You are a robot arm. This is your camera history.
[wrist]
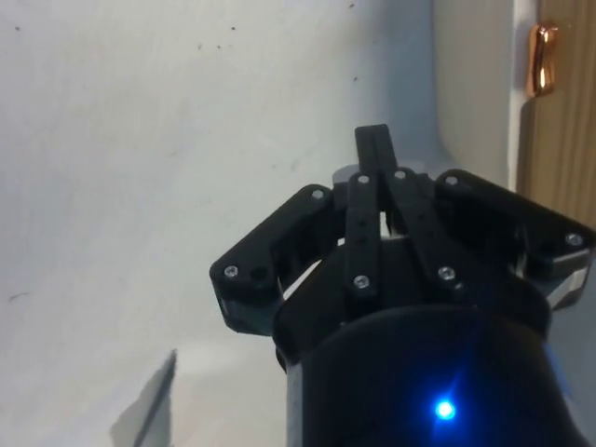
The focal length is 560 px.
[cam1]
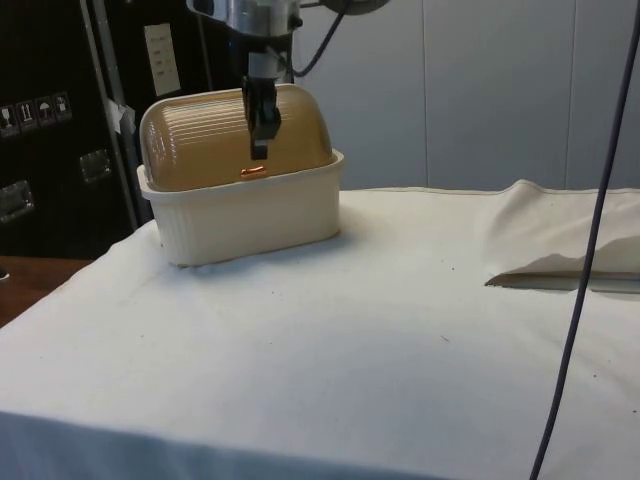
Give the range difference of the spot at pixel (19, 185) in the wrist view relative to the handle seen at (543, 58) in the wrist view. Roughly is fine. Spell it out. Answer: One hundred five millimetres.
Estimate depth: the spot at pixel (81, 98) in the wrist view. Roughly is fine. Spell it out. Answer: Four hundred six millimetres.
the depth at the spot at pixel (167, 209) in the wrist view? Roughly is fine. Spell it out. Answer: Four hundred seventy-two millimetres.
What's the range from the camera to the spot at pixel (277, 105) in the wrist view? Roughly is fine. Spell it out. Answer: Four hundred fifty-two millimetres.
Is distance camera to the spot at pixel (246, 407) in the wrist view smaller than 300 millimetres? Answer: No.
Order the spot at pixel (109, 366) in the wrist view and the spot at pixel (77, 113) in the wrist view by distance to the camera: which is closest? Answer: The spot at pixel (77, 113) in the wrist view.
